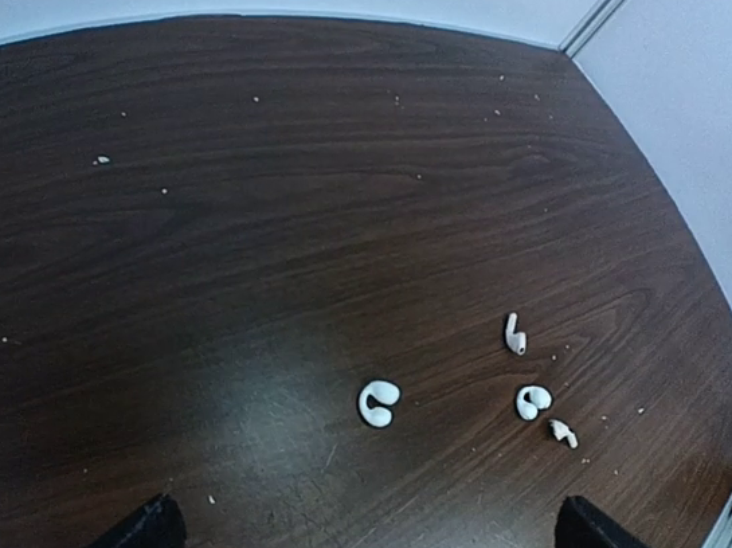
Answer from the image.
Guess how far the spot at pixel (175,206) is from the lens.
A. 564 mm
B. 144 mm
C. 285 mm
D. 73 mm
C
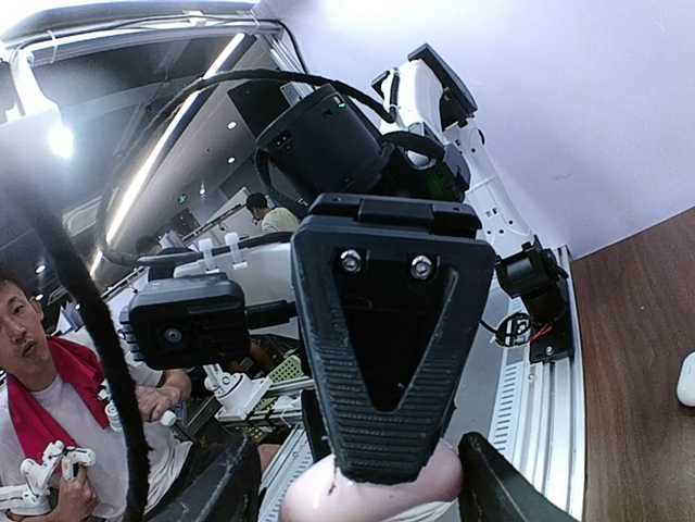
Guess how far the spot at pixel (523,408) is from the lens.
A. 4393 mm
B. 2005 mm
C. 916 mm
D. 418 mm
D
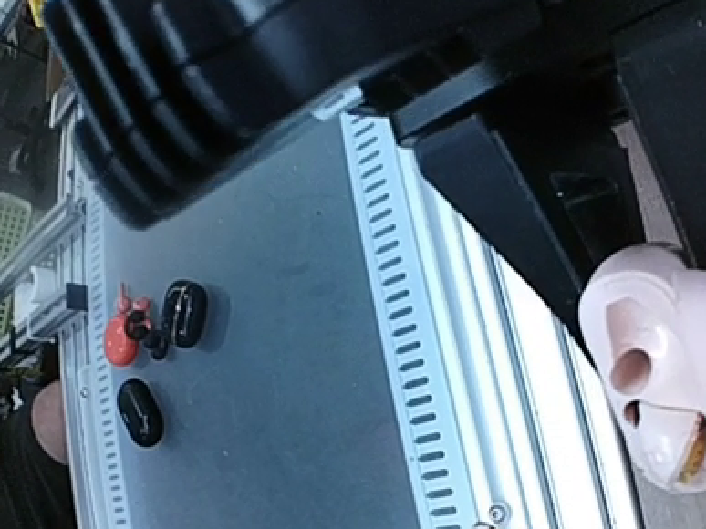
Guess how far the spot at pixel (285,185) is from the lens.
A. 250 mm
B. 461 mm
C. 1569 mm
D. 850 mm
B
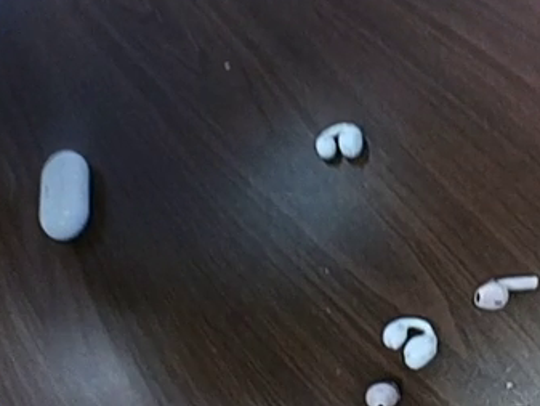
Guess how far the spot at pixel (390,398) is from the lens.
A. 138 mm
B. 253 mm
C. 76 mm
B
